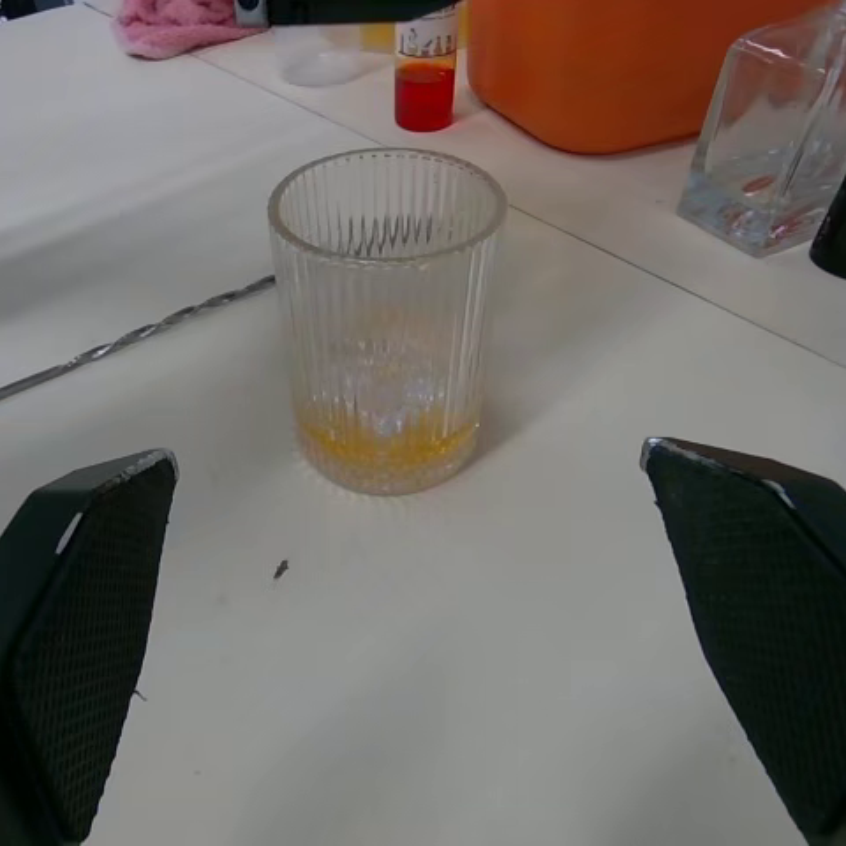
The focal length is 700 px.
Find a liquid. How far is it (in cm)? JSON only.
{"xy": [425, 83], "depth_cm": 42.2}
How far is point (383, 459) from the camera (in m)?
0.226
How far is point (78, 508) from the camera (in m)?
0.071
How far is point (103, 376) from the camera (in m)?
0.282
